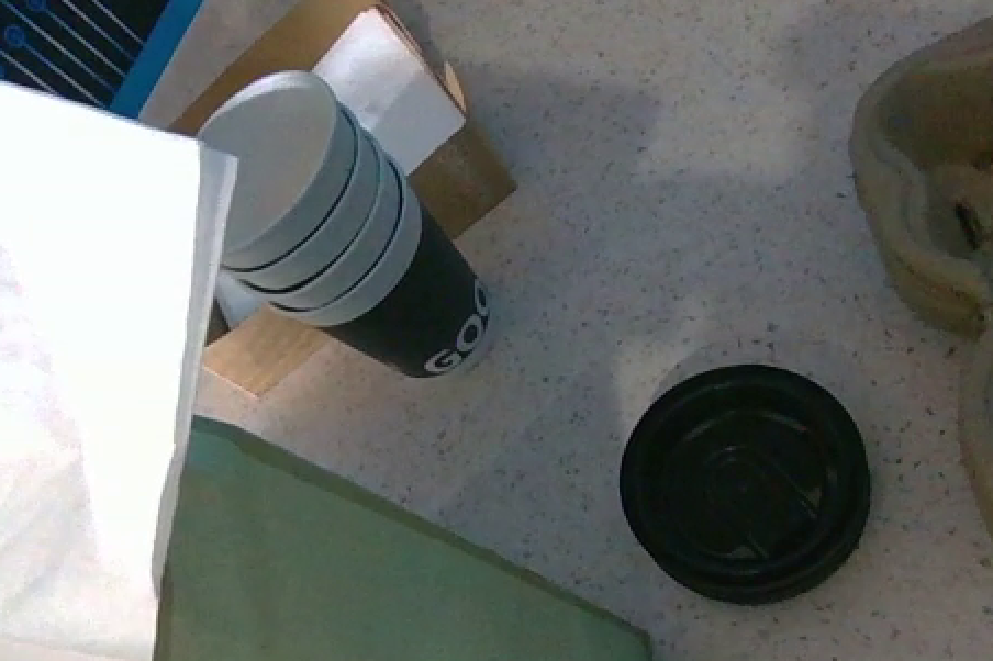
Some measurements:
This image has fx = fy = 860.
[request] From the camera's view, compared with the brown cardboard box at (462, 183), is the round black lid right or left?
A. left
B. right
[reply] B. right
[request] With the gripper camera view in mind, would the round black lid be wider than 210 mm?
A. Yes
B. No
[reply] B. No
[request] The round black lid is the goal: which vertical direction on screen gets the brown cardboard box at (462, 183) there?
A. down
B. up
[reply] A. down
